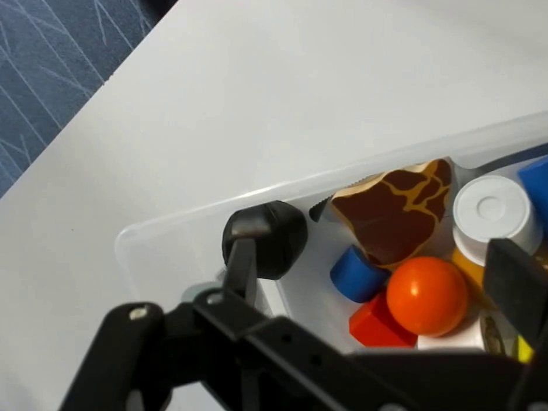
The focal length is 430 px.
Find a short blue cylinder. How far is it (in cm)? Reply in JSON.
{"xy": [355, 275], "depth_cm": 30.2}
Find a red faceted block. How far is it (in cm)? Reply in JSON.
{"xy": [377, 327], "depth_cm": 29.2}
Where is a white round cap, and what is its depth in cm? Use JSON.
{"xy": [495, 215], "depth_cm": 22.3}
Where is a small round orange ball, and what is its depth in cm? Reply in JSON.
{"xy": [427, 296], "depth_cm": 26.2}
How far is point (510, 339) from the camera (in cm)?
29.6
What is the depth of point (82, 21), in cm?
135.6
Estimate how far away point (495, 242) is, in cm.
15.1
